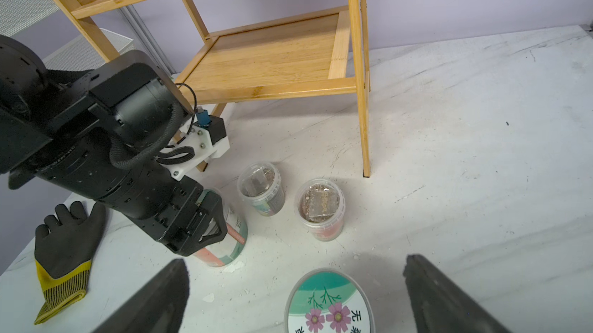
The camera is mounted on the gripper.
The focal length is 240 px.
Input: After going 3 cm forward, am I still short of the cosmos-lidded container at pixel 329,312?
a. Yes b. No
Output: a.
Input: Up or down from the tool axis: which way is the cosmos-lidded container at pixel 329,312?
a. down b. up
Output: a.
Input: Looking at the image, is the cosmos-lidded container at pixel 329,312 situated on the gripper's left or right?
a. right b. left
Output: a.
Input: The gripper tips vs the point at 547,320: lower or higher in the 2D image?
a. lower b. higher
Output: b.
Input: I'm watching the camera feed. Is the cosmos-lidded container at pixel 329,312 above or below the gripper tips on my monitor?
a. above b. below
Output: b.
